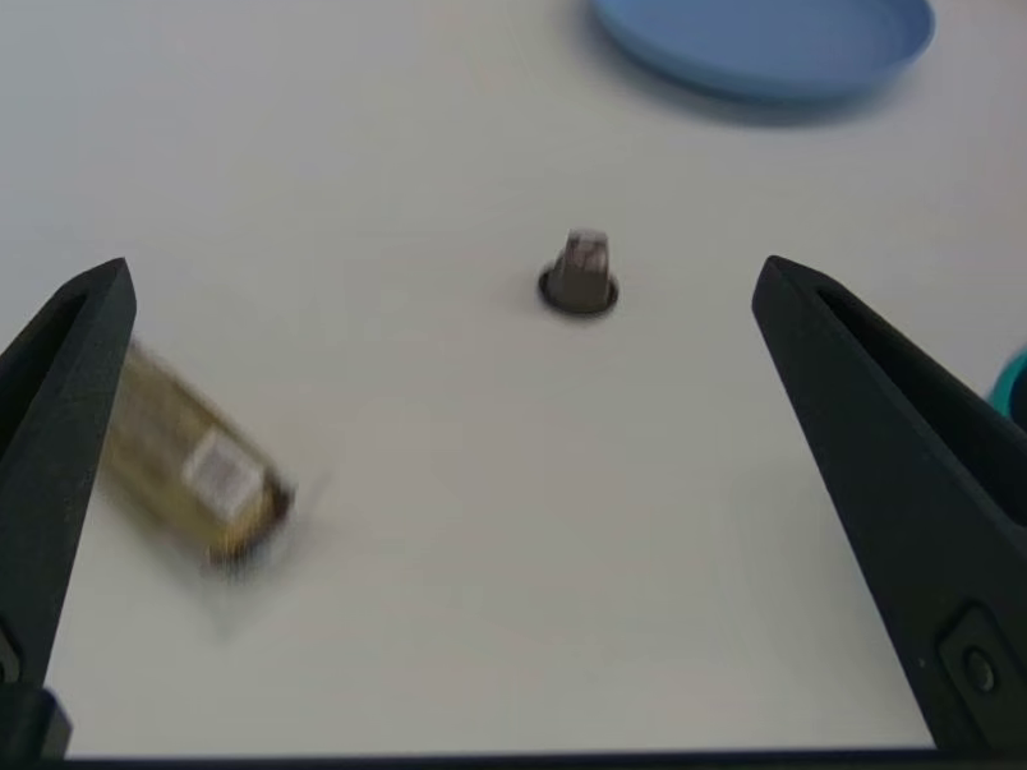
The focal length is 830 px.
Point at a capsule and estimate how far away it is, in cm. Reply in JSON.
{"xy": [581, 273], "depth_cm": 34.3}
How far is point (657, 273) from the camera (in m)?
0.368
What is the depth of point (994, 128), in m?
0.440
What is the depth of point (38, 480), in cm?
8.3
